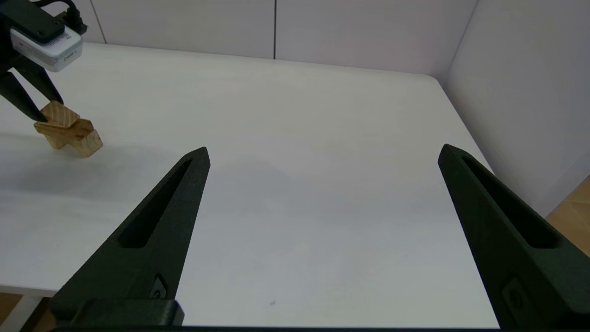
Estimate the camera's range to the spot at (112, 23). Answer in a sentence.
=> The spot at (112, 23) appears at a camera distance of 635 mm.
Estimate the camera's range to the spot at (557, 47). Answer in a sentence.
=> The spot at (557, 47) appears at a camera distance of 366 mm.
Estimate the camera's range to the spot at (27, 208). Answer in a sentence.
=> The spot at (27, 208) appears at a camera distance of 321 mm.
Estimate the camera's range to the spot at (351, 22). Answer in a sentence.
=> The spot at (351, 22) appears at a camera distance of 598 mm.
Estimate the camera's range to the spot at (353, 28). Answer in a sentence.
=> The spot at (353, 28) appears at a camera distance of 606 mm.
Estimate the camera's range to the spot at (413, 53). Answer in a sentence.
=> The spot at (413, 53) appears at a camera distance of 632 mm.
